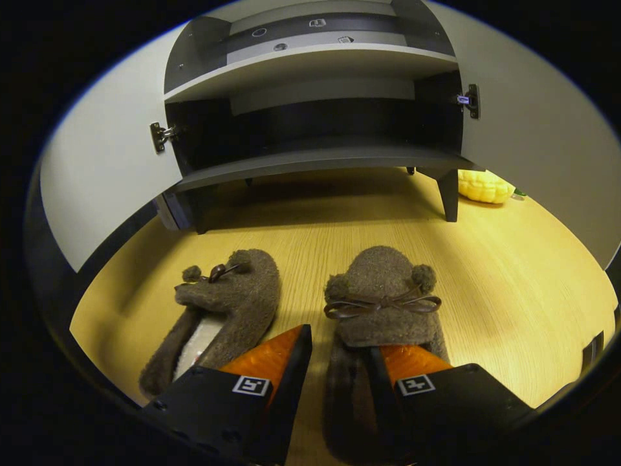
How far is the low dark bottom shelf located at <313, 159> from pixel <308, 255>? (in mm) 147 mm
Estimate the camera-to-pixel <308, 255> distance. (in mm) 281 mm
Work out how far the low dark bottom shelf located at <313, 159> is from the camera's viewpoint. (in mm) 256 mm
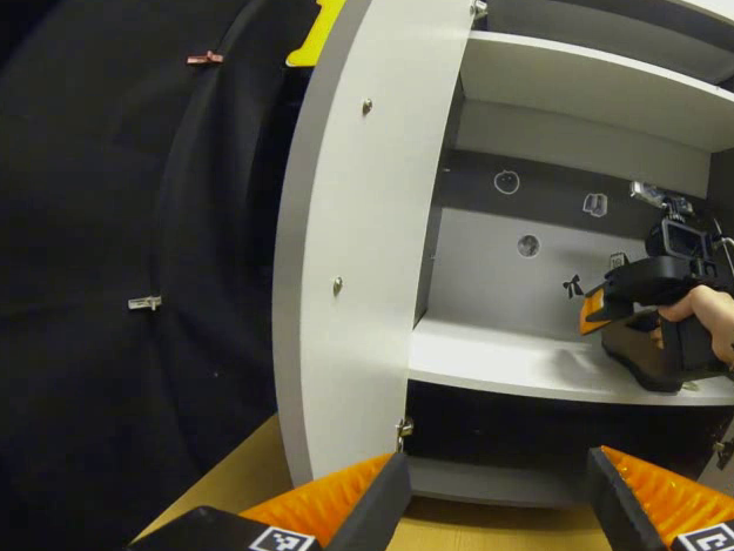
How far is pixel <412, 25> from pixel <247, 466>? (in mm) 723 mm
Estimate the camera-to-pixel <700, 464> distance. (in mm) 332 mm
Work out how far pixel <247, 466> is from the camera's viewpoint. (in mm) 577 mm
